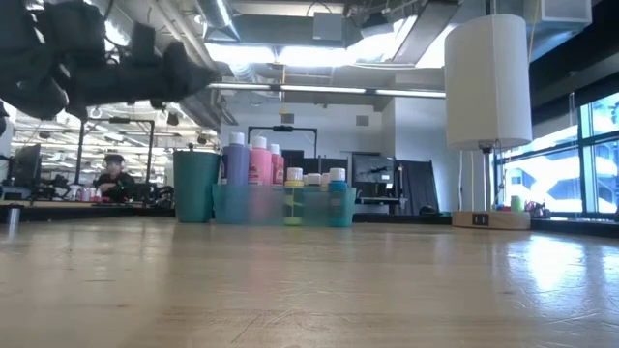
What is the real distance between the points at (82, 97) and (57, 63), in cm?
5.1
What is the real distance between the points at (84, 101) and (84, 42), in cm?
7.9
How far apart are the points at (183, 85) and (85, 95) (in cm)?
12.6
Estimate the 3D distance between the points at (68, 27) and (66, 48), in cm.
2.8
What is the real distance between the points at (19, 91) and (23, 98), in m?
0.008
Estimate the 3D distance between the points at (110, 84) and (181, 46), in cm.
11.1
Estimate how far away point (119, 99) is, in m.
0.45
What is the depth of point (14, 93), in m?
0.38
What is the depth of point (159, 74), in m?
0.47
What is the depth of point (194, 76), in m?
0.44
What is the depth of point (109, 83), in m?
0.43
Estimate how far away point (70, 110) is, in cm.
41.8
